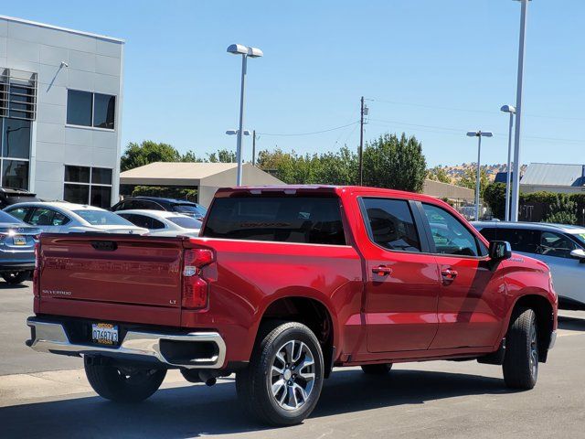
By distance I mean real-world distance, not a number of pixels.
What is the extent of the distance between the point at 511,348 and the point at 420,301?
1650mm

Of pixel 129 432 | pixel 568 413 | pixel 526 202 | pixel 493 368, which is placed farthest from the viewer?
pixel 526 202

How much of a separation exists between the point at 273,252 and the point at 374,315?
125 centimetres

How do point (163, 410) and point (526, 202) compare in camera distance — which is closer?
point (163, 410)

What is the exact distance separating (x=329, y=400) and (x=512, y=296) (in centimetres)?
214

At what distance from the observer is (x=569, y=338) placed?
14617 millimetres

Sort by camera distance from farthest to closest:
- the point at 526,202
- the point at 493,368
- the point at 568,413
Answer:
the point at 526,202, the point at 493,368, the point at 568,413

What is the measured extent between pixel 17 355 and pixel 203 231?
3.34 meters

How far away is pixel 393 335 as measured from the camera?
26.3 feet

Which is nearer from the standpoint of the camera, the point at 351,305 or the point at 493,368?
the point at 351,305

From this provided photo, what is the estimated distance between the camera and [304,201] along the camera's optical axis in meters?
8.14

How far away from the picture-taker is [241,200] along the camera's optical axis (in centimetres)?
846

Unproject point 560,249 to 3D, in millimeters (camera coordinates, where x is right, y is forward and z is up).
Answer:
(4779, 16625, -529)

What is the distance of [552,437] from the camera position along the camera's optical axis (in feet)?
23.7

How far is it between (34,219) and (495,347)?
515 inches

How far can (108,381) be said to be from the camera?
8.08 m

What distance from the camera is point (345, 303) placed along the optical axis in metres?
7.56

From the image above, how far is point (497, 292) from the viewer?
910cm

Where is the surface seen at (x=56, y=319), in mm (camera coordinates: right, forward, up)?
(-1819, 7184, -770)

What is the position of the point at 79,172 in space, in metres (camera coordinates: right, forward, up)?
(-8.84, 38.66, 1.95)

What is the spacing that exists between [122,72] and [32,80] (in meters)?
4.22

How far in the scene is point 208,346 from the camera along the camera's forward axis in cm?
664

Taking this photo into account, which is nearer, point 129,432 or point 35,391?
point 129,432
